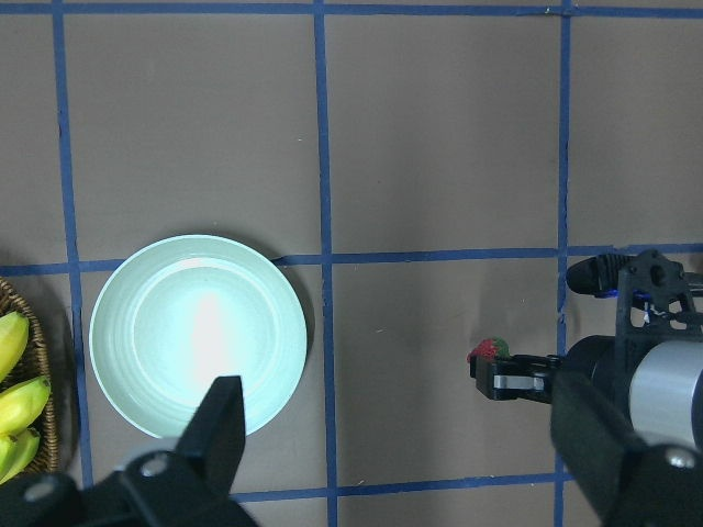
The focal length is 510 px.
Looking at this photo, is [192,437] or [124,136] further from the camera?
[124,136]

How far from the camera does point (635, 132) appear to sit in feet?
1.694

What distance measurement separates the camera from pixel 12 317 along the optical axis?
0.433 meters

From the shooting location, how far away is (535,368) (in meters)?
0.384

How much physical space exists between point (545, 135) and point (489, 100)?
2.62 inches

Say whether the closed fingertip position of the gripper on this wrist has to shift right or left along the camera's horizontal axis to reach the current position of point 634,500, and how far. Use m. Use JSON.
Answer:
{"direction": "right", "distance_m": 0.032}

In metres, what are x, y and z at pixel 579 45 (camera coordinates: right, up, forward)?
(0.216, 0.213, 0.505)

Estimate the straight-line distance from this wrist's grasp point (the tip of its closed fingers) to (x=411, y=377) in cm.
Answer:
36.9

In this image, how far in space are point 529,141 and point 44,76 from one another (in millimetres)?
462

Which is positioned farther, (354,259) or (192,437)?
(354,259)

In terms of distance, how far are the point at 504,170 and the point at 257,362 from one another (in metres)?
0.308

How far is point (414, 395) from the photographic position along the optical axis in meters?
0.519

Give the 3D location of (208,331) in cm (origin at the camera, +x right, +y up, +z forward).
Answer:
(-14.7, -6.7, 49.4)

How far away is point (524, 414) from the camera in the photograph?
0.530 m

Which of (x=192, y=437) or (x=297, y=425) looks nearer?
(x=192, y=437)

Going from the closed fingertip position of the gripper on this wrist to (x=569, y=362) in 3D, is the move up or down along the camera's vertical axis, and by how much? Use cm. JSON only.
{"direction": "down", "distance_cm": 3.0}

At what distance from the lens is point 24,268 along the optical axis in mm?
480

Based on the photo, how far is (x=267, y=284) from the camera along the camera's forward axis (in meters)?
0.489

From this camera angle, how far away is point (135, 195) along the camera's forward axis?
483mm

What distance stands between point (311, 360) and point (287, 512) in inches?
6.21

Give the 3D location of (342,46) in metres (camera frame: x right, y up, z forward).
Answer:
(-0.017, 0.204, 0.488)

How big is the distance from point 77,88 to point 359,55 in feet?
0.864

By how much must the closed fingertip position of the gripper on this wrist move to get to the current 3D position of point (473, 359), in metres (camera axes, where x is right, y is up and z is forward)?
(0.085, -0.045, 0.278)

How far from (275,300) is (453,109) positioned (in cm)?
25.3

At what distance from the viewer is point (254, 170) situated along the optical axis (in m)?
0.490
